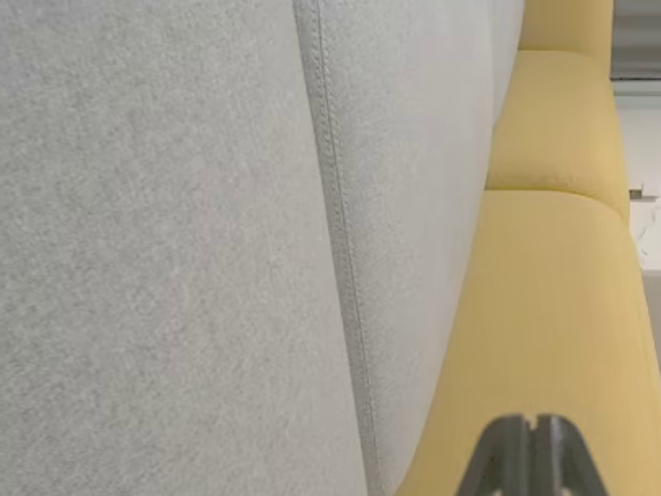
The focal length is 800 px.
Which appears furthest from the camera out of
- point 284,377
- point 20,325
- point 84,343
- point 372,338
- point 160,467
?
point 372,338

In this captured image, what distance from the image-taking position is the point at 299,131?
0.419m

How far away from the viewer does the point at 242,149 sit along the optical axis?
0.328 m

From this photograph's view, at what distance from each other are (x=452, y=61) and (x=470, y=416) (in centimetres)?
43.4

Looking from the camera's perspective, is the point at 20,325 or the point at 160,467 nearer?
the point at 20,325

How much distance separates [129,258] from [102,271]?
1.5 centimetres

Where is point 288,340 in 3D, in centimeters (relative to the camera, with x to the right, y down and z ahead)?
(-1.8, 4.1, 36.5)

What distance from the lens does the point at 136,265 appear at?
250 millimetres

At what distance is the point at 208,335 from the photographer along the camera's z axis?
0.945 ft

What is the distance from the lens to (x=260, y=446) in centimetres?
32.8

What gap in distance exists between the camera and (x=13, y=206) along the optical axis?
204mm

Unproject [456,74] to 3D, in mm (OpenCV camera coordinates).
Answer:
(156, -213, 1013)

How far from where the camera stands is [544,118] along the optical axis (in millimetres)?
2088

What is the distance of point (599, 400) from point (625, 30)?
3003mm

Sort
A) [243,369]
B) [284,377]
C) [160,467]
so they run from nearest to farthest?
[160,467]
[243,369]
[284,377]

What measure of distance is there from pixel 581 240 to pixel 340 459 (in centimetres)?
113.4

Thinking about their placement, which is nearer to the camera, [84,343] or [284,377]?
[84,343]

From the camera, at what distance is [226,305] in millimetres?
305

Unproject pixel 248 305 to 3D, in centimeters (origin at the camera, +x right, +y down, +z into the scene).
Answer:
(-3.0, 2.3, 32.2)

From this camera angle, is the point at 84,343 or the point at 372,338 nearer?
the point at 84,343

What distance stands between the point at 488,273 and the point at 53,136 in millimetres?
1190

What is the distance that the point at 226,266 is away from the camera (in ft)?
1.007

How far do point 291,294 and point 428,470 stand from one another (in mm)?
610
